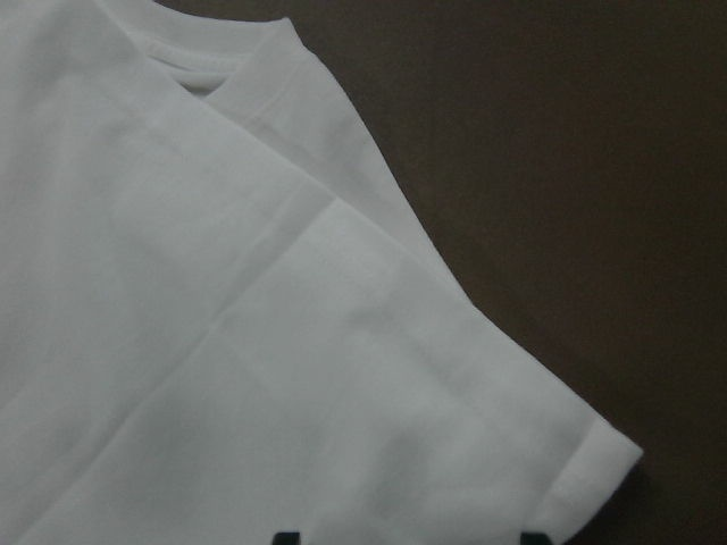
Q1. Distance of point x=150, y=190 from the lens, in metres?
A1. The z-distance from the camera to point x=150, y=190 is 0.203 metres.

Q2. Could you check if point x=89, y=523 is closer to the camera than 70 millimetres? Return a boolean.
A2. False

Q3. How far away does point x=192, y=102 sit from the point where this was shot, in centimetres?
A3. The estimated depth of point x=192, y=102 from the camera is 21.3 centimetres.

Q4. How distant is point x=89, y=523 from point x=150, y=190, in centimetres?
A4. As the crow flies, point x=150, y=190 to point x=89, y=523 is 12.0 centimetres.

